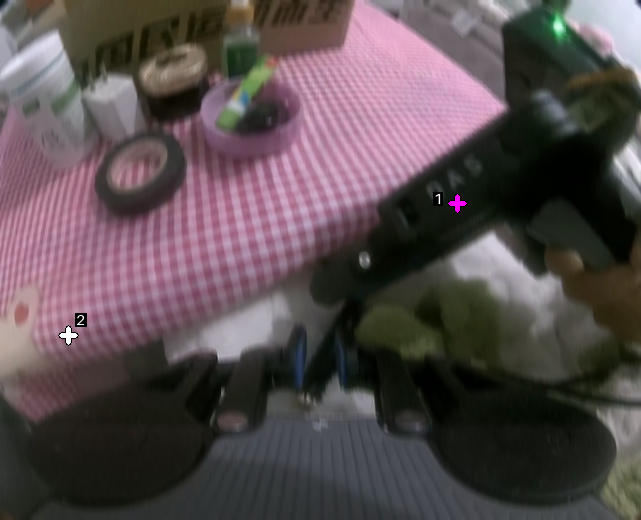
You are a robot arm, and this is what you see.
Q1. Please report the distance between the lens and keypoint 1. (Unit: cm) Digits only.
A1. 9.4

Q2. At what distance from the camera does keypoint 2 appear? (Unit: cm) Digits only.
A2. 12.4

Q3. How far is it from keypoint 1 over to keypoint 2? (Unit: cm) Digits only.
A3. 20.5

